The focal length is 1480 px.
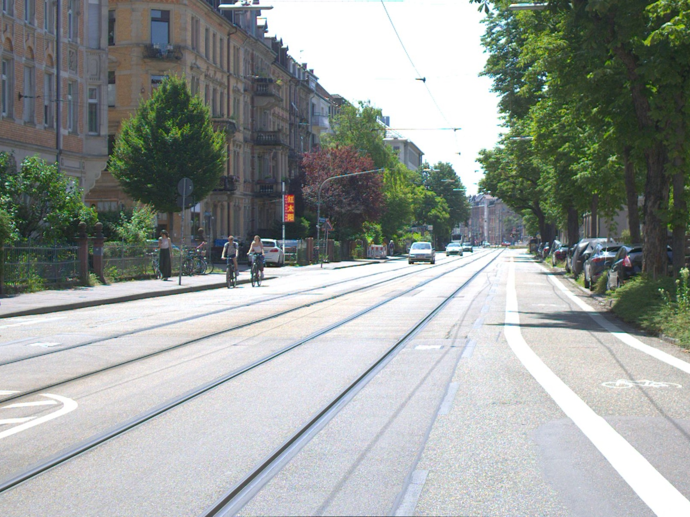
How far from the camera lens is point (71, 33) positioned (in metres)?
60.8

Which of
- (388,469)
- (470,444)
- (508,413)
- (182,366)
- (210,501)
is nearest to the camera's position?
(210,501)

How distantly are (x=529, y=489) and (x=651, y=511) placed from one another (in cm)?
100

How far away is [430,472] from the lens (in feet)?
31.0

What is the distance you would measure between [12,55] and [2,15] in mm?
4382

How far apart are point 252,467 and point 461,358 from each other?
339 inches

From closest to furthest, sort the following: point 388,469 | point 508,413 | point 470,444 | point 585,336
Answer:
point 388,469 → point 470,444 → point 508,413 → point 585,336

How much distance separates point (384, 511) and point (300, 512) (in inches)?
18.2

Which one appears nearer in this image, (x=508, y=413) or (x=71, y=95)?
(x=508, y=413)

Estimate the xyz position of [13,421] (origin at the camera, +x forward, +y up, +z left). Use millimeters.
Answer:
(12000, -1315, 2688)

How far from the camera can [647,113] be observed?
33.3 meters

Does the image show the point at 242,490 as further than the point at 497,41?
No

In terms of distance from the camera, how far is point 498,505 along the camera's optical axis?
27.2 feet

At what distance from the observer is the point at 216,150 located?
68.7 m

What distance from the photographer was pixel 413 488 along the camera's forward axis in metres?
8.73

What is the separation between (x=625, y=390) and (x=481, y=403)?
71.2 inches

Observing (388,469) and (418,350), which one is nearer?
(388,469)

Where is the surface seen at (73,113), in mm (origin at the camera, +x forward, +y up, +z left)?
(61153, 5939, 11215)

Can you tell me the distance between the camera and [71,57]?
60979 millimetres

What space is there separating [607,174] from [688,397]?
130 ft

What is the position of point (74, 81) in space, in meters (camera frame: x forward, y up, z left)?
(61.29, 7.31, 11.21)

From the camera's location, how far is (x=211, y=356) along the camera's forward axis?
18.4 metres

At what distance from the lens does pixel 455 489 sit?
28.5 ft
